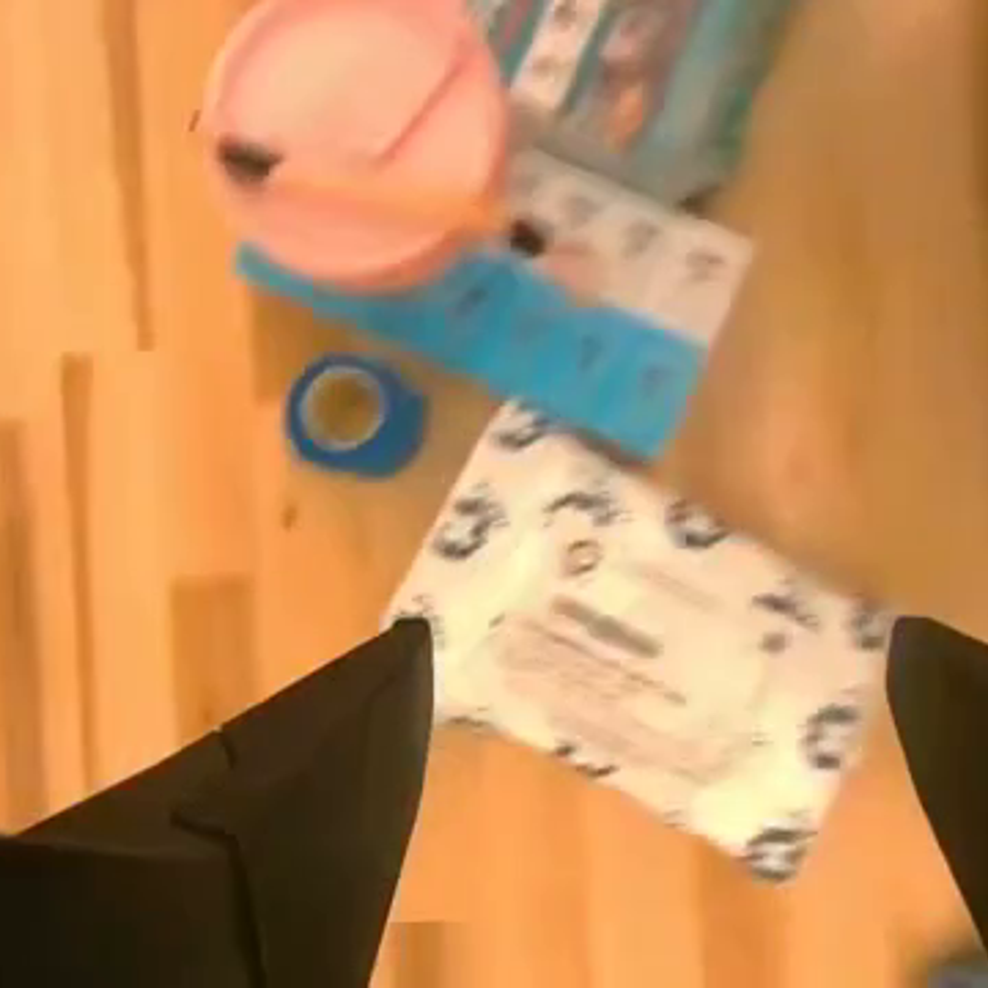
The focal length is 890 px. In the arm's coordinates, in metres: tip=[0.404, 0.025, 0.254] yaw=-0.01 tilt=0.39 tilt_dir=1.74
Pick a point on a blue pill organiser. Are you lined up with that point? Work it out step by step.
Blue pill organiser: pixel (580, 358)
Going straight down, the gripper lands at: (650, 562)
Error right in the image: about -0.027 m
Error up in the image: about 0.078 m
Image right, in the arm's axes = (cos(yaw), sin(yaw)) = (cos(-0.01), sin(-0.01)) = (1.000, -0.010)
Image up, in the arm's axes = (-sin(yaw), cos(yaw)) = (0.010, 1.000)
Move = error right * image right + error up * image up = -0.027 * (1.000, -0.010) + 0.078 * (0.010, 1.000) = (-0.026, 0.078) m
Goal = tip + move = (0.404, 0.025) + (-0.026, 0.078) = (0.378, 0.103) m
Distance to move = sqrt((-0.026)^2 + 0.078^2) = 0.082 m
Lined up (within 0.02 m)? 0.082 >= 0.02, so no
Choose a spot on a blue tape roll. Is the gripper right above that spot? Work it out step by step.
Blue tape roll: pixel (352, 407)
Going straight down, the gripper lands at: (650, 562)
Error right in the image: about -0.114 m
Error up in the image: about 0.058 m
Image right, in the arm's axes = (cos(yaw), sin(yaw)) = (cos(-0.01), sin(-0.01)) = (1.000, -0.010)
Image up, in the arm's axes = (-sin(yaw), cos(yaw)) = (0.010, 1.000)
Move = error right * image right + error up * image up = -0.114 * (1.000, -0.010) + 0.058 * (0.010, 1.000) = (-0.113, 0.059) m
Goal = tip + move = (0.404, 0.025) + (-0.113, 0.059) = (0.291, 0.084) m
Distance to move = sqrt((-0.113)^2 + 0.059^2) = 0.127 m
Lined up (within 0.02 m)? 0.127 >= 0.02, so no
